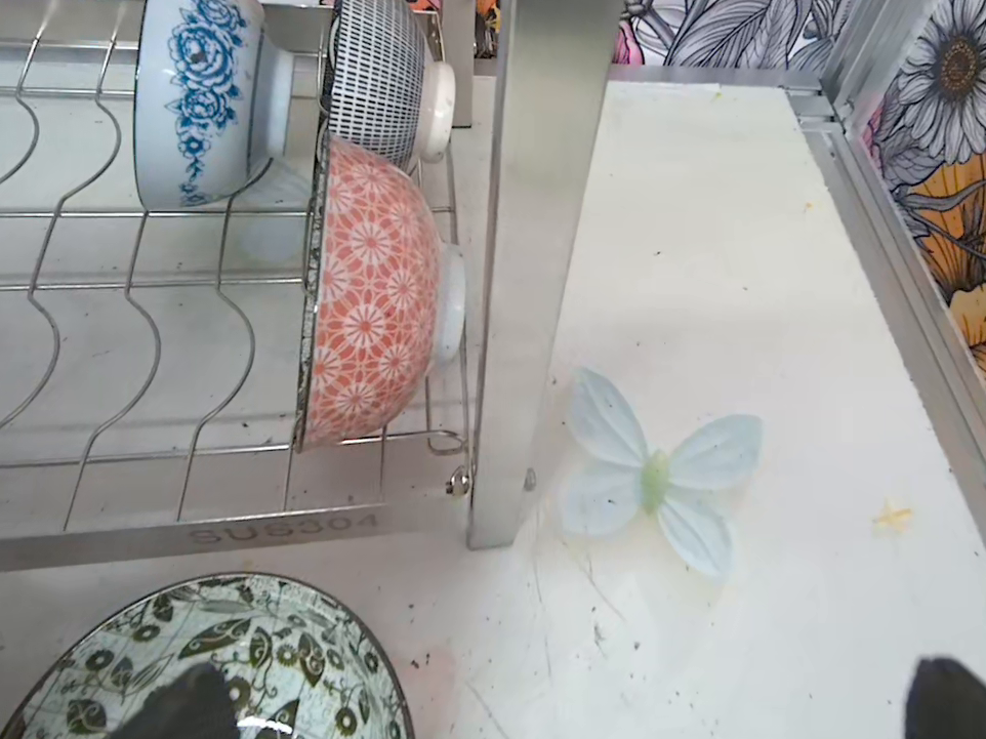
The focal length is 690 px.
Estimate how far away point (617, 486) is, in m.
0.34
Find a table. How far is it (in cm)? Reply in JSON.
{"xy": [670, 646], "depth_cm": 30.1}
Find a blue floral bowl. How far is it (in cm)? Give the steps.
Pixel: (202, 82)
Endpoints: (136, 73), (288, 82)
Size in the image = √((288 - 136)² + (82 - 73)²) = 152 px
True size ≈ 6.3 cm
Distance = focal length · true size / size in the image = 690 · 6.3 / 152 = 28.6 cm
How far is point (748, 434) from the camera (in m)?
0.36
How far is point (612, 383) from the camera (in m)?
0.37
